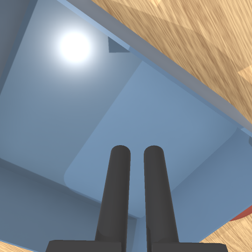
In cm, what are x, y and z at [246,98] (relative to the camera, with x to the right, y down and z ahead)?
(11.9, -2.7, 20.6)

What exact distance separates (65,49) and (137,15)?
0.215 feet

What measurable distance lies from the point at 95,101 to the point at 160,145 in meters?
0.085

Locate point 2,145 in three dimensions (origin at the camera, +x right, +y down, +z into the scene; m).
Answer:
(-0.132, 0.020, 0.233)

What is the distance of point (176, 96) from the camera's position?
0.665ft

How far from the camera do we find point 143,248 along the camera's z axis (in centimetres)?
25.7

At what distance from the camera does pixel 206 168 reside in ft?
0.765

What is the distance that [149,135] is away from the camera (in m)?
0.226

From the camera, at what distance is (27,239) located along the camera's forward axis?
0.209 m

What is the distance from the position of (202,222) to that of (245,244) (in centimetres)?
19.8

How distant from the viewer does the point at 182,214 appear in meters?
0.231

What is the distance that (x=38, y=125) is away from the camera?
0.221 metres

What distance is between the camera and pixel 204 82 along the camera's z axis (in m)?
0.198

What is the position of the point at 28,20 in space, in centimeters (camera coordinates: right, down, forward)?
(-7.7, -8.3, 17.2)

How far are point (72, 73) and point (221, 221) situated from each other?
186mm

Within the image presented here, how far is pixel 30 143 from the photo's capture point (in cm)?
23.2
